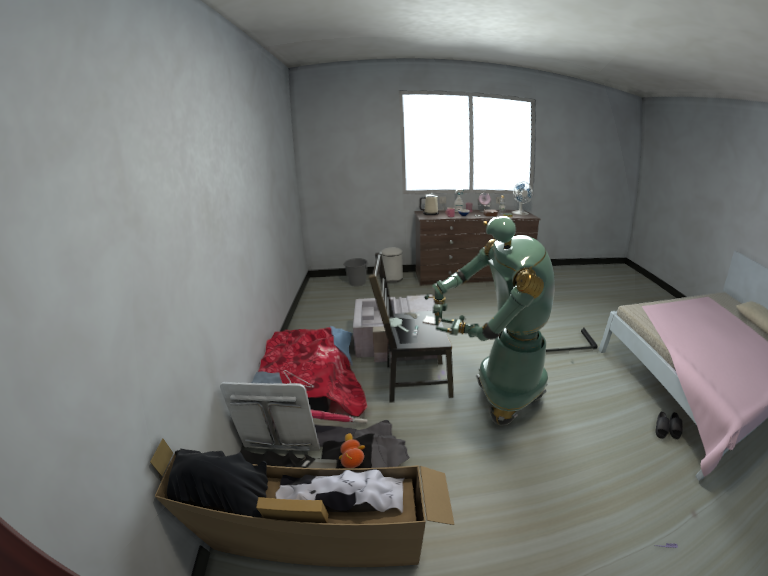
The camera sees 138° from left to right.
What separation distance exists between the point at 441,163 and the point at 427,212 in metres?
0.672

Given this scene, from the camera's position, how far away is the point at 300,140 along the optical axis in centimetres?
335.1

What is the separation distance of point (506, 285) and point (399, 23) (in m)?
2.179

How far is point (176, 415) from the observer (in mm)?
1131

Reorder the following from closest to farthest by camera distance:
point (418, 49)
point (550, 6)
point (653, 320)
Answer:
point (550, 6)
point (653, 320)
point (418, 49)

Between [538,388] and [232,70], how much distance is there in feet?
9.470

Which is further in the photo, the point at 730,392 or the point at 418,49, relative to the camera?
the point at 418,49

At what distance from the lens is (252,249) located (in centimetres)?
221.7

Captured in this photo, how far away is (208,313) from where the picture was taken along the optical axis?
1.541 m

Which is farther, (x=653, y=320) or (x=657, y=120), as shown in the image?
(x=657, y=120)

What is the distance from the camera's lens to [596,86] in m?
3.009

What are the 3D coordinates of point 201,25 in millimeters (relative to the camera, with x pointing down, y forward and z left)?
(-1478, 1158, 1027)

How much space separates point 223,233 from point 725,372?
341.6cm

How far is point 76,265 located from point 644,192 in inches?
224.63

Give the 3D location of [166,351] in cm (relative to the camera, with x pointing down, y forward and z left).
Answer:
(27.2, 113.5, 93.3)

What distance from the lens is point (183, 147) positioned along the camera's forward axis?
1.254 metres

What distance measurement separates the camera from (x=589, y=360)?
2258 millimetres

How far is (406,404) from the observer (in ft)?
6.742

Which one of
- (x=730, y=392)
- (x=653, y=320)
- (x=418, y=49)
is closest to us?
(x=730, y=392)

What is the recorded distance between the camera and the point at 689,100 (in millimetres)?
2155

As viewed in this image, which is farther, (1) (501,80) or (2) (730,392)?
(1) (501,80)

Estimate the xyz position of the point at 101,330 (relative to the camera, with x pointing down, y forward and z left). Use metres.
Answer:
(0.141, 0.764, 0.937)

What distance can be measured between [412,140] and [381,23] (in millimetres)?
1616
